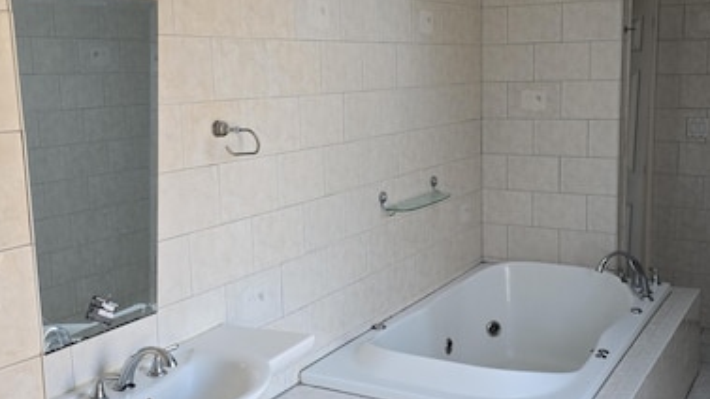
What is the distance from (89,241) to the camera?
2.18 metres

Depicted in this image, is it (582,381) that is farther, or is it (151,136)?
(582,381)

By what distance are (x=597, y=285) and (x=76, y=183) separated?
105 inches

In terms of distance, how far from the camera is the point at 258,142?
105 inches

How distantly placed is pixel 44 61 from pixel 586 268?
2911 mm

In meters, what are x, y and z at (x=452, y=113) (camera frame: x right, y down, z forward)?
(0.49, -0.43, 3.99)

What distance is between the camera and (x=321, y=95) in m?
2.99

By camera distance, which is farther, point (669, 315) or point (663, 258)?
point (663, 258)

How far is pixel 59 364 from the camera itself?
2.09m

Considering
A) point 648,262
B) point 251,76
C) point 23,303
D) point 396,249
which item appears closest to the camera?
point 23,303

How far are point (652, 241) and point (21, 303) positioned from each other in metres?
4.23

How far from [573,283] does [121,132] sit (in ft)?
8.39

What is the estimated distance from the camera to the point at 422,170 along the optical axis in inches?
147

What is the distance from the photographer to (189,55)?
2379 millimetres

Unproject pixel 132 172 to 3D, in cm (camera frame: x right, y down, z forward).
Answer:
(-62, -8, 227)

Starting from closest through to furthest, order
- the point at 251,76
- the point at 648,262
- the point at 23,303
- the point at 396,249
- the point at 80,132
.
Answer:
the point at 23,303
the point at 80,132
the point at 251,76
the point at 396,249
the point at 648,262

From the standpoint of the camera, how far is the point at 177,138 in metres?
2.36

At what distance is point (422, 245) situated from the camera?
150 inches

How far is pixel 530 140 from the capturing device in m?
4.17

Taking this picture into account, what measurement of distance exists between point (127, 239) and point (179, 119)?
0.38m

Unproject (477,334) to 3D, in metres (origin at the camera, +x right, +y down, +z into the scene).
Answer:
(0.62, 0.68, 4.02)

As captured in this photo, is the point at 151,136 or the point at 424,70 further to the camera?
the point at 424,70

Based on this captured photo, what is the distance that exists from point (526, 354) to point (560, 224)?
0.70 m
